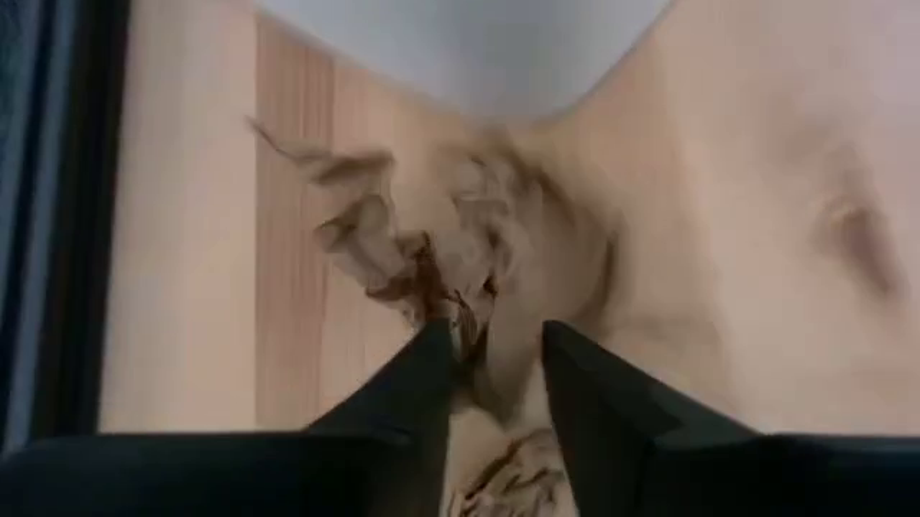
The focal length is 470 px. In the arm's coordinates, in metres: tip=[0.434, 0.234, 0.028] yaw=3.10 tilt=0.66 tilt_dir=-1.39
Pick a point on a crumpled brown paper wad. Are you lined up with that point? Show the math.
Crumpled brown paper wad: pixel (475, 244)
Spot straight below the gripper: (510, 349)
Error right in the picture ≈ -0.008 m
Error up in the picture ≈ 0.028 m
Picture right, in the arm's axes = (cos(yaw), sin(yaw)) = (cos(3.10), sin(3.10)) = (-0.999, 0.042)
Picture up, in the arm's axes = (-sin(yaw), cos(yaw)) = (-0.042, -0.999)
Move = error right × picture right + error up × picture up = -0.008 × (-0.999, 0.042) + 0.028 × (-0.042, -0.999) = (0.007, -0.028) m
New position = tip + move = (0.434, 0.234) + (0.007, -0.028) = (0.441, 0.206) m
Length of the move = √(0.007² + (-0.028)²) = 0.029 m
Lined up (within 0.02 m)? 0.029 ≥ 0.02, so no
